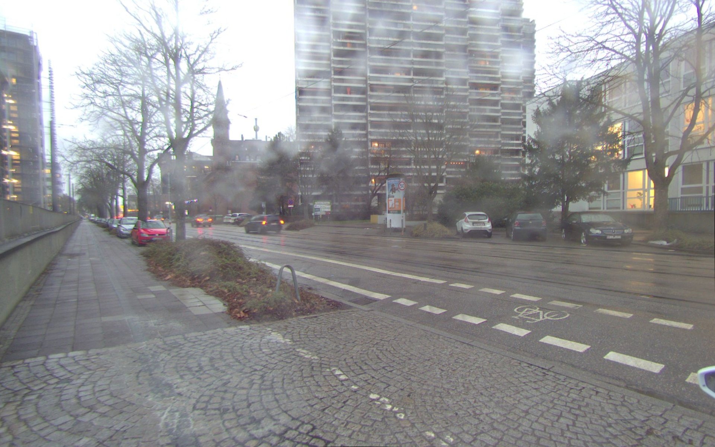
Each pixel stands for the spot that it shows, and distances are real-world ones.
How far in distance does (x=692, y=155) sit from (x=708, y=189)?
12.2 ft

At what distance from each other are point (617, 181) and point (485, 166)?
20.6m

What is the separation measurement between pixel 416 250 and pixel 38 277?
10.7 m

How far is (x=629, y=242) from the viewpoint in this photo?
49.2 ft

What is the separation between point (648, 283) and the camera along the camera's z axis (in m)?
7.13

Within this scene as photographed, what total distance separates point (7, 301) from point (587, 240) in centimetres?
1850

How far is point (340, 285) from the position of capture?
818 cm

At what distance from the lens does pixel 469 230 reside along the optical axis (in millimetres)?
21804

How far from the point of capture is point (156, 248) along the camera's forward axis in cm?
1315

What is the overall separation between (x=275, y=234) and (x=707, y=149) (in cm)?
2685

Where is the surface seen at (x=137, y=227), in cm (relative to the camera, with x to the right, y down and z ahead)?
(-1225, 7, 2017)

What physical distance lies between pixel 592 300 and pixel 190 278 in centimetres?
801

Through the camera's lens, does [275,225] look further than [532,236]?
Yes

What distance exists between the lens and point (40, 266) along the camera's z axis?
9899mm

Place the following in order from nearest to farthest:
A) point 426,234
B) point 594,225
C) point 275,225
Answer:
point 594,225, point 426,234, point 275,225

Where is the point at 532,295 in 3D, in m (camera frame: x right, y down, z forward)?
(3.11, 1.20, 6.61)

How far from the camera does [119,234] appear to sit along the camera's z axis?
1061 inches

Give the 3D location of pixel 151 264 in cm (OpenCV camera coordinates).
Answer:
(-612, 107, 1075)

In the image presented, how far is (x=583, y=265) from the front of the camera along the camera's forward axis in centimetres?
948

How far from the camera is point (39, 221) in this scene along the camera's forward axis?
37.8ft

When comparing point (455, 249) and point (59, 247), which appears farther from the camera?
point (59, 247)

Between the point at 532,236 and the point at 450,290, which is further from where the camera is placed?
the point at 532,236

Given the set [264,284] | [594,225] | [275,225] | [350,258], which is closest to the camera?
[264,284]
